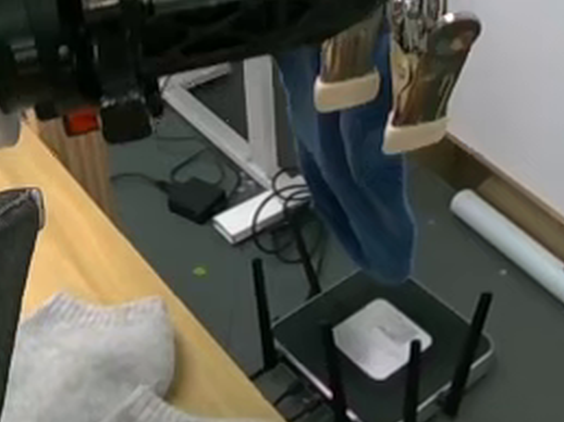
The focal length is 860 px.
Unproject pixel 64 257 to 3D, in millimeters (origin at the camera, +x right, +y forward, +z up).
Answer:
(-126, 495, -26)

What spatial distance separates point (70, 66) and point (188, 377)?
24.1 centimetres

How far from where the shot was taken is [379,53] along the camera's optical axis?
0.258 m

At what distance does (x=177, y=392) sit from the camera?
41.7 centimetres

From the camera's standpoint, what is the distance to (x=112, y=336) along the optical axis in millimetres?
427

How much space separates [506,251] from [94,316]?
0.992 meters

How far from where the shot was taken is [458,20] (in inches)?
9.02

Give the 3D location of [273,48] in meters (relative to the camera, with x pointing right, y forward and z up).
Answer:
(-0.002, 0.230, 0.045)

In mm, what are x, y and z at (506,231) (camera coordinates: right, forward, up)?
(346, 1332, -29)

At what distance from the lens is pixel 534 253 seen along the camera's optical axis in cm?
129.8

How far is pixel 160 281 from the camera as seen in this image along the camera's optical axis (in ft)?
1.548

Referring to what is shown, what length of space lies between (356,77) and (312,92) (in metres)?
0.024

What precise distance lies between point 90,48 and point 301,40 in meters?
0.058

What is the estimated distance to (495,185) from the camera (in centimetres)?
137.8

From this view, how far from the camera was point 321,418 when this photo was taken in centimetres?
111.7

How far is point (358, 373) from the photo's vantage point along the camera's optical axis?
1.120 metres
